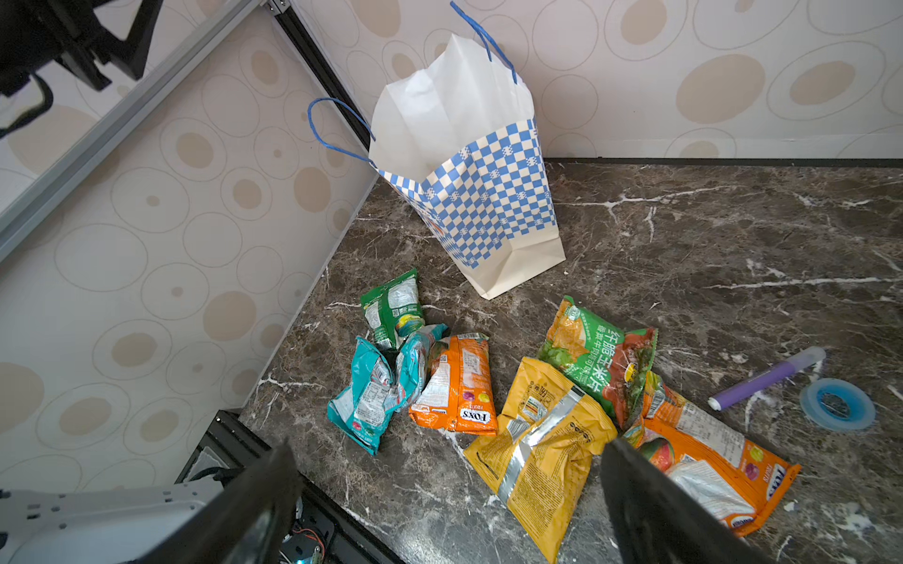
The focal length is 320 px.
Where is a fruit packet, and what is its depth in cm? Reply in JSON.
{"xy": [393, 312], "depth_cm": 60.3}
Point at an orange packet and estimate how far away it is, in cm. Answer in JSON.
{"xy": [456, 406], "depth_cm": 45.9}
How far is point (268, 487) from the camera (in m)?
0.082
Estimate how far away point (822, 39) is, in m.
0.397
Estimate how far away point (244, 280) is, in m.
0.704
